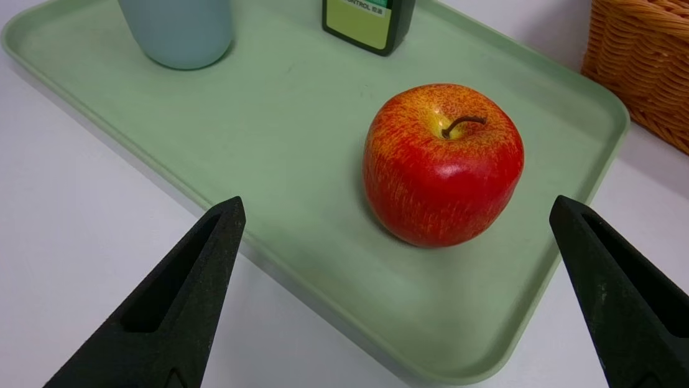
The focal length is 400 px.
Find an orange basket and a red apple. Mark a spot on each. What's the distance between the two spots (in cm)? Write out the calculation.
Orange basket: pixel (681, 74), depth ≈ 25.7 cm
Red apple: pixel (443, 164), depth ≈ 17.0 cm
Difference in the image plane ≈ 18.5 cm
Depth difference = 25.7 − 17.0 = 8.7 cm
Total distance = √(difference in the image plane² + depth difference²) = √(18.5² + 8.7²) = 20.4 cm
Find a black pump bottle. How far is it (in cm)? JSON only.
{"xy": [368, 23], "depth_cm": 29.3}
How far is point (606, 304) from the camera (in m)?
0.089
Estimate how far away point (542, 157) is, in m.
0.275
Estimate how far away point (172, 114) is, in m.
0.257
